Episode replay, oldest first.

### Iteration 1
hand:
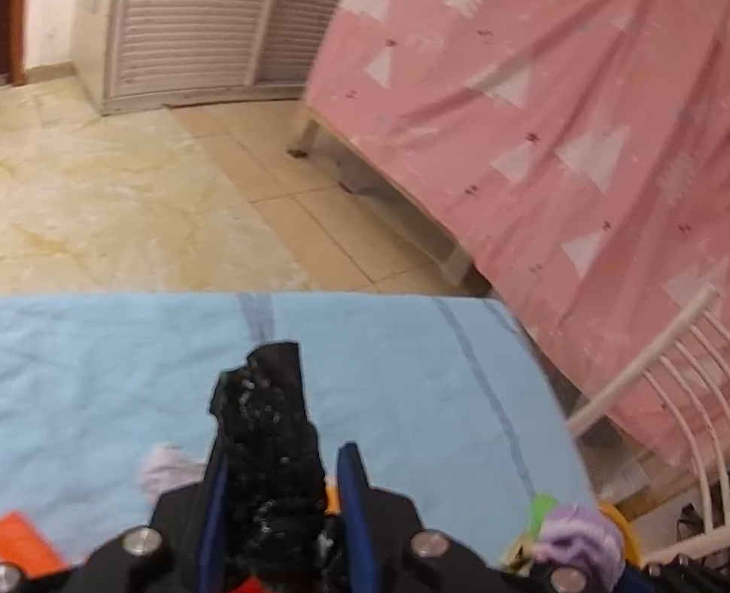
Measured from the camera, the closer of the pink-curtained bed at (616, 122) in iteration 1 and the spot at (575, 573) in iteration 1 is the spot at (575, 573) in iteration 1.
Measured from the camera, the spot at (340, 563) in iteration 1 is 0.10 m away.

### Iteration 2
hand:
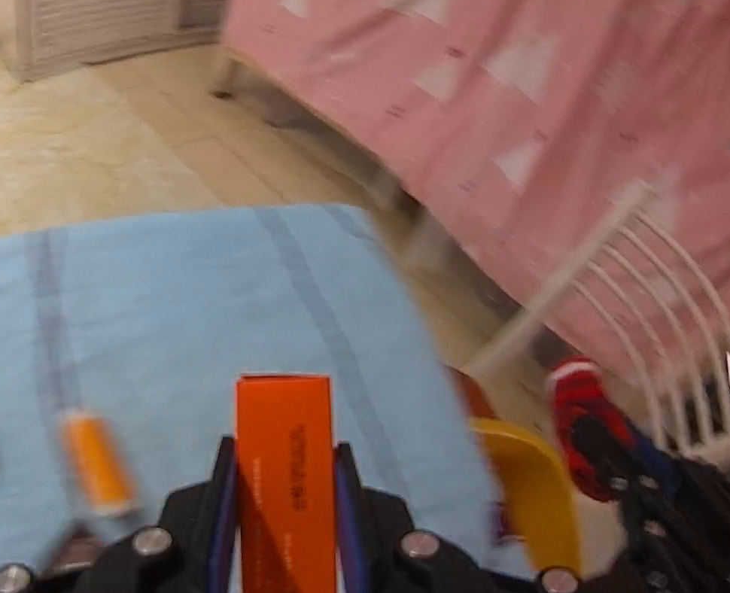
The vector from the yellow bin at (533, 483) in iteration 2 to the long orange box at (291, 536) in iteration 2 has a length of 0.45 m.

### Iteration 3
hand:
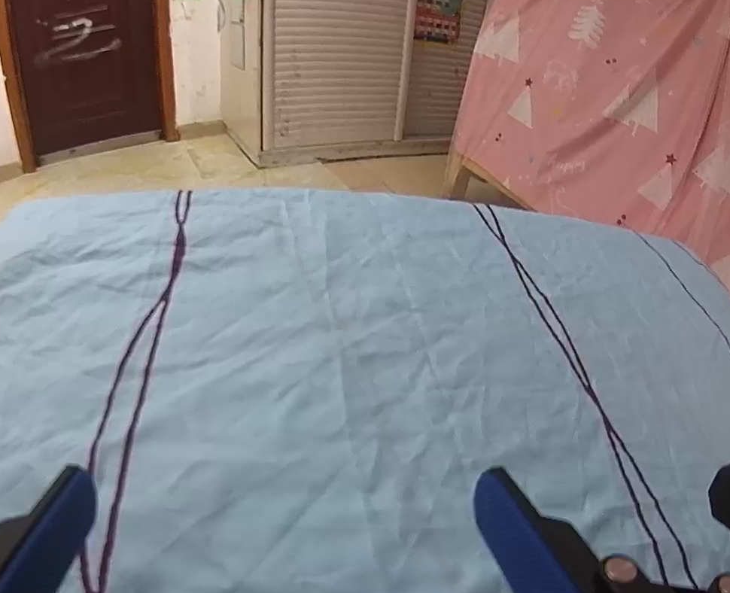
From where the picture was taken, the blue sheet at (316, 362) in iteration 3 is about 0.19 m away.
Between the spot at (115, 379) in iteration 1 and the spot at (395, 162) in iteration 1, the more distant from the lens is the spot at (395, 162) in iteration 1.
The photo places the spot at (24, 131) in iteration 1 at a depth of 1.48 m.
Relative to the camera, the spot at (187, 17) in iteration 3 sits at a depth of 1.97 m.
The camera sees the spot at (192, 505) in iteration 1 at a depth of 0.08 m.
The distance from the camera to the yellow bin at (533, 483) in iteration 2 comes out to 0.47 m.
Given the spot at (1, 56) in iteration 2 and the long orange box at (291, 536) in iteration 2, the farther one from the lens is the spot at (1, 56) in iteration 2.
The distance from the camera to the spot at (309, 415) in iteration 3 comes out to 0.17 m.
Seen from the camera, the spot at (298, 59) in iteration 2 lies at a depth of 1.47 m.
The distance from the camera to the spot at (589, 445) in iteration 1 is 1.43 m.
